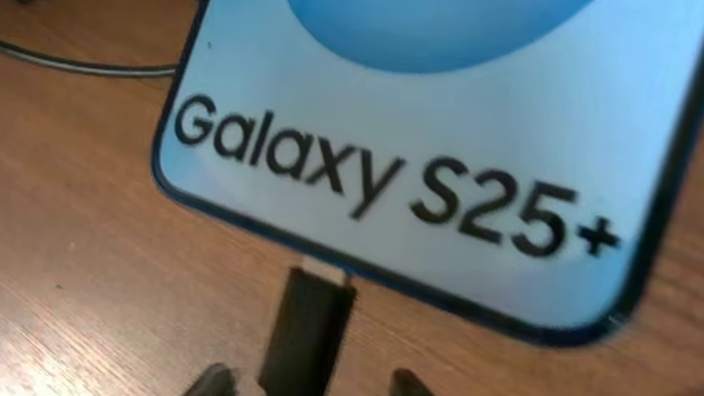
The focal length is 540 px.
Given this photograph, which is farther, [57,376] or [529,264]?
[57,376]

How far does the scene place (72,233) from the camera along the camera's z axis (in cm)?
37.4

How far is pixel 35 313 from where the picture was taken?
355 mm

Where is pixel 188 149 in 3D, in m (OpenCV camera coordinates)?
(-0.027, -0.008, 0.087)

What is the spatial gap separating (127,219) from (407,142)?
33.5cm

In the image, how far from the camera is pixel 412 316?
278 mm

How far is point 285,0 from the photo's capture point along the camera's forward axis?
8.4 centimetres

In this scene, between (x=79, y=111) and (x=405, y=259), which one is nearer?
(x=405, y=259)

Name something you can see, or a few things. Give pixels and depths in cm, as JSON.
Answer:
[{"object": "phone", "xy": [454, 94], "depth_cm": 7.1}, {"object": "charger", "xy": [308, 335], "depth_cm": 7.6}]

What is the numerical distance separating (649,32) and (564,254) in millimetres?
27

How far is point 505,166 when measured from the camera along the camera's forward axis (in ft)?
0.219

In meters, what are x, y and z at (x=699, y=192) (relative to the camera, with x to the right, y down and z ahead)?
(0.161, -0.002, 0.262)

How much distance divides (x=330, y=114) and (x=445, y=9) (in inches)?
0.83

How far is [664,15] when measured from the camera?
0.064m

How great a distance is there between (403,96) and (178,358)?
0.280 meters

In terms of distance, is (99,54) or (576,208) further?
(99,54)

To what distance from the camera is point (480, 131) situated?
69 millimetres

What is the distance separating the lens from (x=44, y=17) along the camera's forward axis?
506mm
